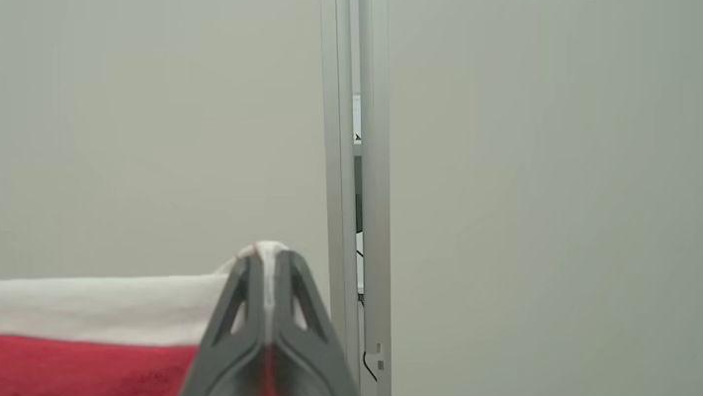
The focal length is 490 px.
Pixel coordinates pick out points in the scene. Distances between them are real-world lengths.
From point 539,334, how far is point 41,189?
679mm

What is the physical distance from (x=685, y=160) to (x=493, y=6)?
0.877ft

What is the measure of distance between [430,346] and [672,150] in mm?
342

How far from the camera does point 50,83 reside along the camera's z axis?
61.7 cm

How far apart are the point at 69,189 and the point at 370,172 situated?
0.414 metres

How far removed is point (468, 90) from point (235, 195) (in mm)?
307

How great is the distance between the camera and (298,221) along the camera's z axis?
62.0cm

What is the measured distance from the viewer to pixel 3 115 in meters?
0.623

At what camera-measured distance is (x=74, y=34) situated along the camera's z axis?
61.0 cm

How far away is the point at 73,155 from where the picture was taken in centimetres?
62.5

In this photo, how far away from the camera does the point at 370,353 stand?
0.628 meters

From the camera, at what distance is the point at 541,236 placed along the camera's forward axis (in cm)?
60.8

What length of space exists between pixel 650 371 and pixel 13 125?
0.866 metres

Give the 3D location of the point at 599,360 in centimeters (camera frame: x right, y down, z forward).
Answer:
(28.1, 18.9, 60.7)

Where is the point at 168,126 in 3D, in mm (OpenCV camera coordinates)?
(-241, -96, 619)

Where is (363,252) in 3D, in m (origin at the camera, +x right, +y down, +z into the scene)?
(0.012, 0.069, 0.625)

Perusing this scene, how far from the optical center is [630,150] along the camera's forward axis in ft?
1.965

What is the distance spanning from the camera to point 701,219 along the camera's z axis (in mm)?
596
